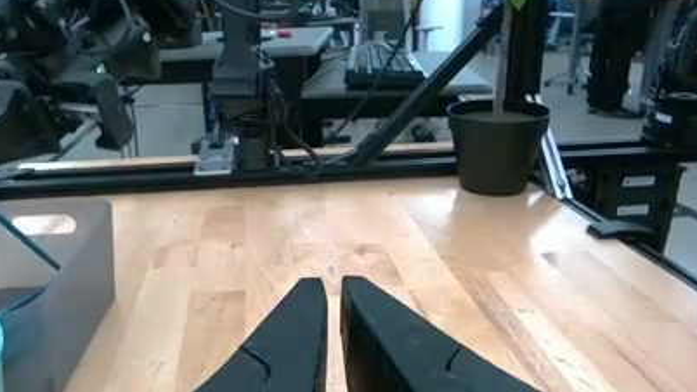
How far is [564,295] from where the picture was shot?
488 millimetres

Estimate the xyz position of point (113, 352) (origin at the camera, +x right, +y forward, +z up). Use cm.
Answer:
(-17.3, 39.5, -11.6)

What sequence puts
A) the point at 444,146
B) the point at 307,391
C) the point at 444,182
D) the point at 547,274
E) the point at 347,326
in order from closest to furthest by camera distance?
1. the point at 307,391
2. the point at 347,326
3. the point at 547,274
4. the point at 444,182
5. the point at 444,146

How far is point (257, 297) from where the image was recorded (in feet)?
1.563

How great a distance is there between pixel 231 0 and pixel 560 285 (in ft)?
1.578

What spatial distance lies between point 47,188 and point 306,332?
74.0cm

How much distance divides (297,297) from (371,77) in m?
0.991

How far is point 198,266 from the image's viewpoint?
527mm

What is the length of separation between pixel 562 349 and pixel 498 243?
179 mm

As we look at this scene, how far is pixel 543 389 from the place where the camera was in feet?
1.228

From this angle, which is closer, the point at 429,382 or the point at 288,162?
the point at 429,382

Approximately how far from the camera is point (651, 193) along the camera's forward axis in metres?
0.849

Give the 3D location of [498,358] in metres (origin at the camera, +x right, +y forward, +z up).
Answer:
(0.102, 0.405, -0.112)

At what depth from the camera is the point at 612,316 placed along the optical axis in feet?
1.512

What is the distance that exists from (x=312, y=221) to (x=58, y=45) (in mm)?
333

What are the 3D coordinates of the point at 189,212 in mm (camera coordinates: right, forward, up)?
(-192, 661, -20)

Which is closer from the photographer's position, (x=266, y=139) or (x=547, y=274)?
(x=547, y=274)

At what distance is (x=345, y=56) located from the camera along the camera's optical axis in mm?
1320

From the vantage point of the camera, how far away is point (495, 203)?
27.28 inches

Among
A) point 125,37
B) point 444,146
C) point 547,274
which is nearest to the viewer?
point 125,37

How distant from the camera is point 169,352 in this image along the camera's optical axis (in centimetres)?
39.7

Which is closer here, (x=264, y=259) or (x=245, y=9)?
(x=264, y=259)

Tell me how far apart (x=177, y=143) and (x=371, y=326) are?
124.9cm
